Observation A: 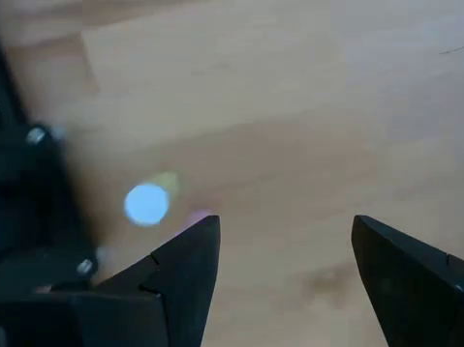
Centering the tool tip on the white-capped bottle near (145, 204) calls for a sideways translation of 8 centimeters left.
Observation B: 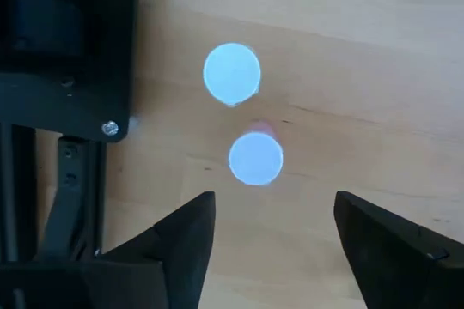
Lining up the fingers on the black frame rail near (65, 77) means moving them 12 centimeters left and 4 centimeters up.
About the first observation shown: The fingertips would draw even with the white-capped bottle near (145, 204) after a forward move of 9 centimeters.
